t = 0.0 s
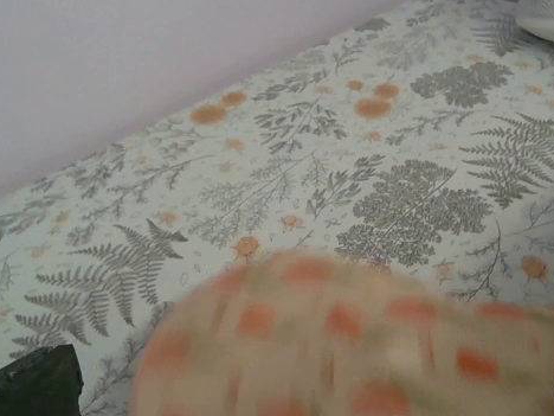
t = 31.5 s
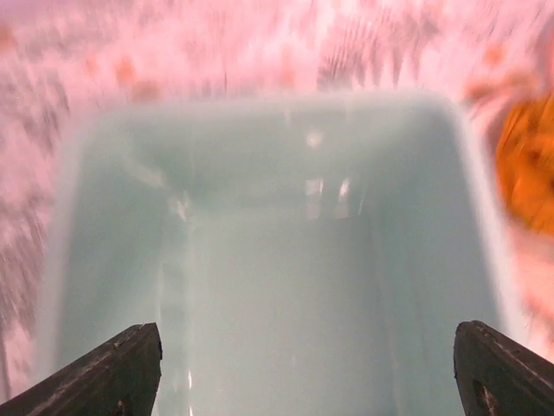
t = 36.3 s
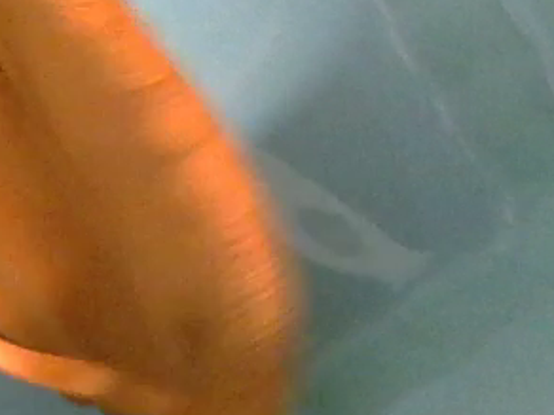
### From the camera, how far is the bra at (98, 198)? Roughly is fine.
roughly 16 cm

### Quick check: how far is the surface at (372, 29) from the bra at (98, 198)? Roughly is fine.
roughly 11 cm

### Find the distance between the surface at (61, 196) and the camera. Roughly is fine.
roughly 17 cm

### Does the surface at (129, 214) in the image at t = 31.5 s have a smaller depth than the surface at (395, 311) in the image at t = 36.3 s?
no

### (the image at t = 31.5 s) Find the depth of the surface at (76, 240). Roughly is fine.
roughly 22 cm

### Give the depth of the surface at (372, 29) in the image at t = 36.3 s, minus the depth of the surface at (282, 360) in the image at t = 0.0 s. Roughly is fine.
-7 cm

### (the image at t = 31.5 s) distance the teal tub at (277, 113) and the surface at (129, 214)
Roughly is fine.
roughly 14 cm

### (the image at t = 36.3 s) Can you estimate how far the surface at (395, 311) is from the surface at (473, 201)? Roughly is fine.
roughly 4 cm

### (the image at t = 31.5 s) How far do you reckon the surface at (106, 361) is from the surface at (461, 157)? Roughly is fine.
roughly 18 cm

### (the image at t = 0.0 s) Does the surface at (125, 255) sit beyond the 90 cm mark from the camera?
no

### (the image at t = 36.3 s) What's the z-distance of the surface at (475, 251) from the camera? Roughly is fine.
roughly 24 cm

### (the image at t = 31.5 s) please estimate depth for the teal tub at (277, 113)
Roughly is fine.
roughly 21 cm

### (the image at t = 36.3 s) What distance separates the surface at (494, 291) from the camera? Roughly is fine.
roughly 23 cm

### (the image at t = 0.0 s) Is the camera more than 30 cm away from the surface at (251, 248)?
yes

